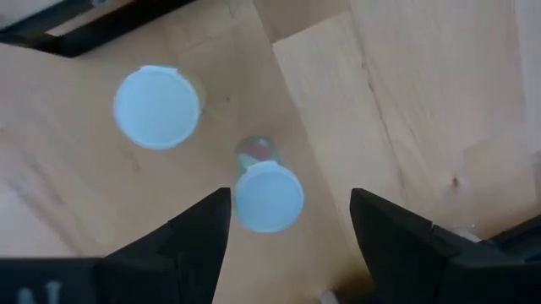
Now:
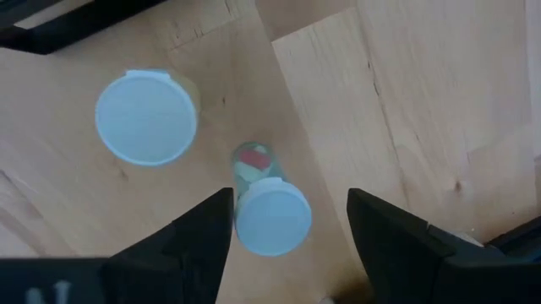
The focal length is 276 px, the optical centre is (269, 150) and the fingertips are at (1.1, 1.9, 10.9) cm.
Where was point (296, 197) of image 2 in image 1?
[290, 179]
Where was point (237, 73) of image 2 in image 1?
[240, 73]
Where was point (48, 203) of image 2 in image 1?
[71, 191]
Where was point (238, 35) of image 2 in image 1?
[241, 38]
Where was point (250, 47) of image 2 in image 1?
[252, 49]
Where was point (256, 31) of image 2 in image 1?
[257, 34]
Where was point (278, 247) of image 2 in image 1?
[273, 224]
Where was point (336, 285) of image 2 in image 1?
[336, 279]
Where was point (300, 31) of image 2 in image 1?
[299, 34]
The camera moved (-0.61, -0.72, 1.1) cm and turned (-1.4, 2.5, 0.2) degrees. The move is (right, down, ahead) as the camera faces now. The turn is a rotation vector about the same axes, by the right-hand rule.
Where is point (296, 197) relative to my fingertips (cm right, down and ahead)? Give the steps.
Match in image 1: (290, 179)
Lens distortion: small
Corrected for the turn = (290, 179) rotated by (1.4, -2.5, -0.2) degrees = (278, 172)
Shift in y = 172 − 197 = -25 px
Pixels from centre = 172 − 150 = 22 px
Depth = (focal length × move down − pixels from centre × move ahead) ÷ shift = (276 × (-0.72) − 22 × 1.1) ÷ (-25) = (-198.72 − 24.2) ÷ (-25) = -222.92 ÷ (-25) = 8.9 cm
Right of the camera = (x − centre x) × depth ÷ focal length = (296 − 269) × 8.9 ÷ 276 = 0.9 cm
Down from the camera = (y − centre y) × depth ÷ focal length = (197 − 150) × 8.9 ÷ 276 = 1.5 cm
Offset = (right, down, depth) − fingertips = (0.9, 1.5, 8.9) − (1.1, 1.9, 10.9) = (-0.2, -0.4, -2.0) cm
Would closing now pinch that exact spot? maybe
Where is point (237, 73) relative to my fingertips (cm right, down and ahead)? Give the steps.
Match in image 1: (240, 73)
Lens distortion: small
Corrected for the turn = (240, 73) rotated by (1.4, -2.5, -0.2) degrees = (227, 65)
Shift in x = 227 − 237 = -10 px
Pixels from centre = 227 − 269 = -42 px
Depth = (focal length × move right − pixels from centre × move ahead) ÷ shift = (276 × (-0.61) − (-42) × 1.1) ÷ (-10) = (-168.36 − (-46.2)) ÷ (-10) = -122.16 ÷ (-10) = 12.2 cm
Right of the camera = (x − centre x) × depth ÷ focal length = (237 − 269) × 12.2 ÷ 276 = -1.4 cm
Down from the camera = (y − centre y) × depth ÷ focal length = (73 − 150) × 12.2 ÷ 276 = -3.4 cm
Offset = (right, down, depth) − fingertips = (-1.4, -3.4, 12.2) − (1.1, 1.9, 10.9) = (-2.5, -5.3, 1.3) cm
Would closing now pinch that exact spot? no
